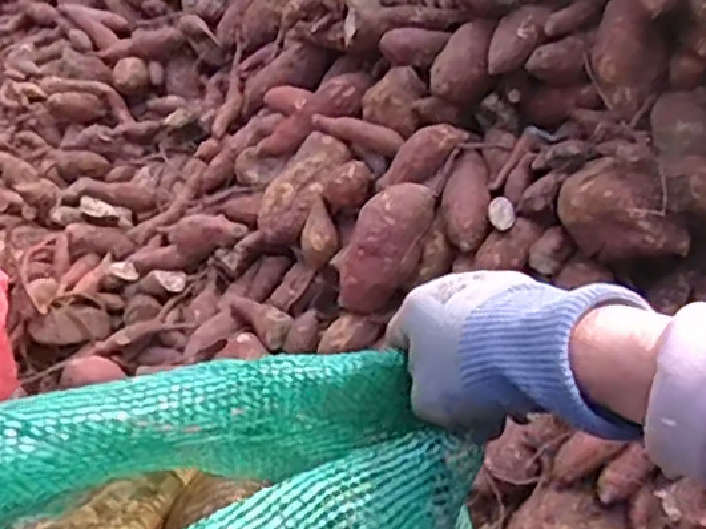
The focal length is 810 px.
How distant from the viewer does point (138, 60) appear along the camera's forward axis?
46.22 inches

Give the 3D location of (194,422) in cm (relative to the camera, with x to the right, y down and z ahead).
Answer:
(-7.5, 7.5, 39.5)

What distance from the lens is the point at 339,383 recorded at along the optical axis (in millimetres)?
424

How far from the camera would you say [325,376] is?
42.2cm

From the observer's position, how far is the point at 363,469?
396 mm

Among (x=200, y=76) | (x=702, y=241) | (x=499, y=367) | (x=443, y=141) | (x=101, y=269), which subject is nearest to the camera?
(x=499, y=367)

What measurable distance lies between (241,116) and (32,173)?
0.27 m

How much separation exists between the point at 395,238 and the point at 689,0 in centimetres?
32.3

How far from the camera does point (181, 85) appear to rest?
4.003 feet

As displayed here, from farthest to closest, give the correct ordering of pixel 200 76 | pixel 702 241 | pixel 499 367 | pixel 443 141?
1. pixel 200 76
2. pixel 443 141
3. pixel 702 241
4. pixel 499 367

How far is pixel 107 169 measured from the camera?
1101 millimetres

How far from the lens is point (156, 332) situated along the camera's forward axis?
888 mm

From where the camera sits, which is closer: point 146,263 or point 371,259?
point 371,259

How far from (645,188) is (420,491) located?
0.41 meters

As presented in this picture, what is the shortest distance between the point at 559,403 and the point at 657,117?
1.536 feet

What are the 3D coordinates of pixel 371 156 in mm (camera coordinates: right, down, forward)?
(21, -119, 885)

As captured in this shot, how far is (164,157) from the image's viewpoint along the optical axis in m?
1.13

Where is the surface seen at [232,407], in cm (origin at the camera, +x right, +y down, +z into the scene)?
(-5.9, 7.0, 40.3)

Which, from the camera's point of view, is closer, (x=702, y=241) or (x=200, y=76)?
(x=702, y=241)

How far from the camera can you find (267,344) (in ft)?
2.70

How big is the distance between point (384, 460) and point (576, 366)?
10.8 cm

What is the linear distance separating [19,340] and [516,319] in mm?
642

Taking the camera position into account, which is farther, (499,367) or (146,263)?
(146,263)
